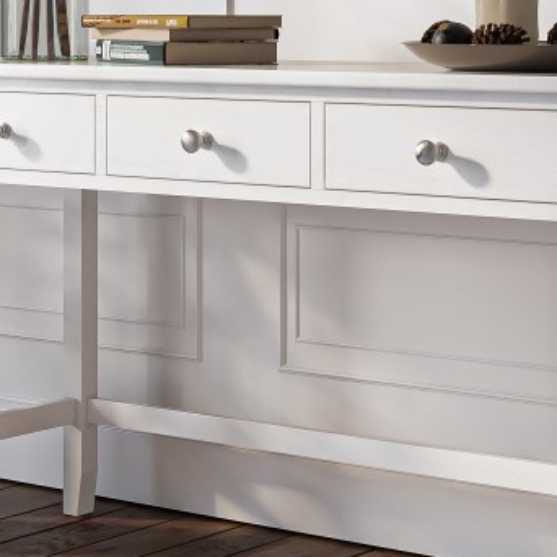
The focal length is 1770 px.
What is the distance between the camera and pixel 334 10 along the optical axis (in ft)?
10.7

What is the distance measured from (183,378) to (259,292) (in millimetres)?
261

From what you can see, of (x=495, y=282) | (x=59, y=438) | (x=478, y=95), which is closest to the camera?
(x=478, y=95)

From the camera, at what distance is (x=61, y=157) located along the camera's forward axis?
294 centimetres

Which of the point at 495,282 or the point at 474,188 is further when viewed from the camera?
the point at 495,282

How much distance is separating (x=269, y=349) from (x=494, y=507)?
0.54 meters

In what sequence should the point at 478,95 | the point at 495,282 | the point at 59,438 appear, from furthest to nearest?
the point at 59,438
the point at 495,282
the point at 478,95

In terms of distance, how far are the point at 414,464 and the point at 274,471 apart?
1.80 feet

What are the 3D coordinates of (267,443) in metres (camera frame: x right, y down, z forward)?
(-0.02, 0.29, 3.14)

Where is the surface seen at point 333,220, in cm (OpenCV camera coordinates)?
(10, -11, 330)

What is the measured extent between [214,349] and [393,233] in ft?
1.56

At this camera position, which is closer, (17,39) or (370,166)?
(370,166)

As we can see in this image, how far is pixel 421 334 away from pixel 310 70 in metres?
0.74

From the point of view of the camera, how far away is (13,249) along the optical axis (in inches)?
148

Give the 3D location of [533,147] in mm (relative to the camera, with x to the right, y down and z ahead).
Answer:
(348, -179, 2421)

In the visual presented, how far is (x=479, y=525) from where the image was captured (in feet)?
10.4

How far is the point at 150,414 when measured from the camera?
131 inches

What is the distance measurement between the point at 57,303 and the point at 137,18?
961mm

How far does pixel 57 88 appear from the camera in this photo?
9.60ft

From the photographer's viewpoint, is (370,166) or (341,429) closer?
(370,166)

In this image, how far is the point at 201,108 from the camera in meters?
2.75

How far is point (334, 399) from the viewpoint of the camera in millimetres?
3326

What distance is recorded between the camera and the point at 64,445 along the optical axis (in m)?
3.56
